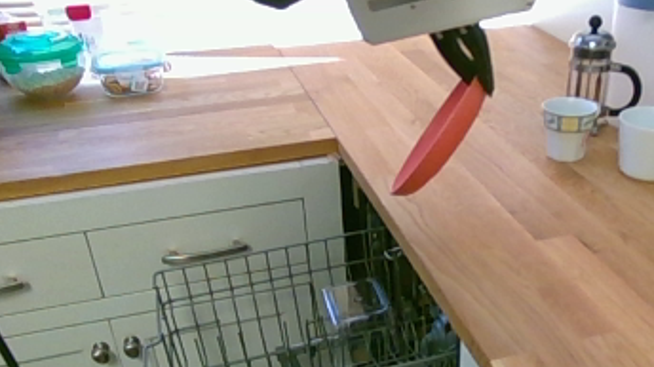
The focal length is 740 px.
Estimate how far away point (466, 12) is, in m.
0.726
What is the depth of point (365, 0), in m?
0.753
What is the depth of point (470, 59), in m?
0.783
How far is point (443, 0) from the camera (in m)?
0.723
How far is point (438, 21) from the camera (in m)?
0.746
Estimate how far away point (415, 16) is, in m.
0.748
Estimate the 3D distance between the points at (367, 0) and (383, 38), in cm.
4.5
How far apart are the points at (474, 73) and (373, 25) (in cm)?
11.8
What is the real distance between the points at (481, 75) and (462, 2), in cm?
9.5
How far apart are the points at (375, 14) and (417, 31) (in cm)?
4.6
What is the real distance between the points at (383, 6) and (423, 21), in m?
0.044
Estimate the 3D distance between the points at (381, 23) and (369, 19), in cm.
1.3
